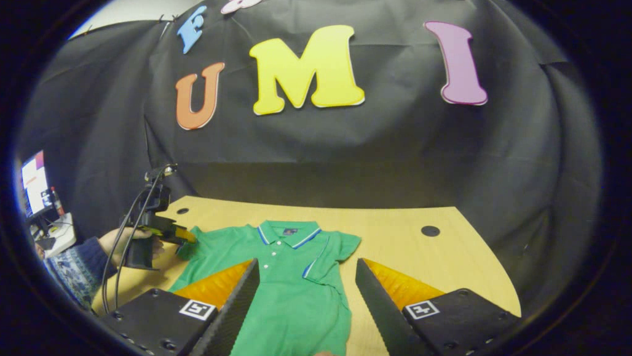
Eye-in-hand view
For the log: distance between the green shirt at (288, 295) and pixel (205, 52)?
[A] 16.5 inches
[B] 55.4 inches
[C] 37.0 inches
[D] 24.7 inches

[C]

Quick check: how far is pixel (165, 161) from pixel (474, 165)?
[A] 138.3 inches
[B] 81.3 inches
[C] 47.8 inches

[C]

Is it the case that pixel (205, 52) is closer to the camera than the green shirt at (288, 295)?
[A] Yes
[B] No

[B]

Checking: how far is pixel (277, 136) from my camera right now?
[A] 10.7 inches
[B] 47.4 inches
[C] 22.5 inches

[C]

